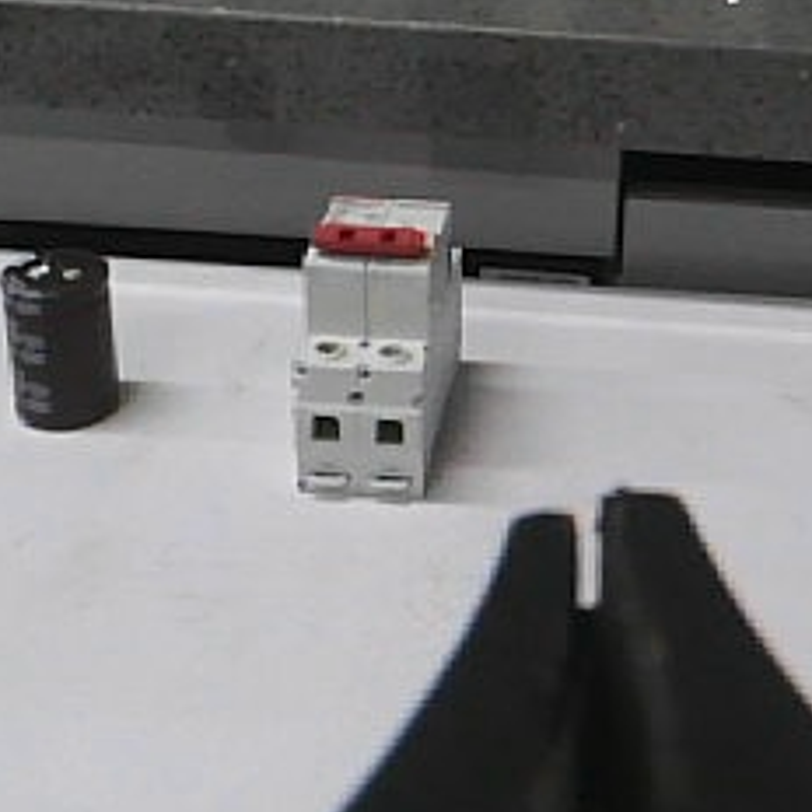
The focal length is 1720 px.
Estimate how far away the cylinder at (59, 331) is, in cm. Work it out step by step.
Real span ≈ 5.3 cm
Endpoints: (51, 252), (70, 430)
Span in pixels = √((70 - 51)² + (430 - 252)²) = 179 px
Distance = focal length × real span / span in pixels = 1720 × 5.3 / 179 = 50.9 cm
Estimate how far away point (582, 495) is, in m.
0.49
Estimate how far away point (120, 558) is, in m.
0.45
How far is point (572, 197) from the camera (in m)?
0.59
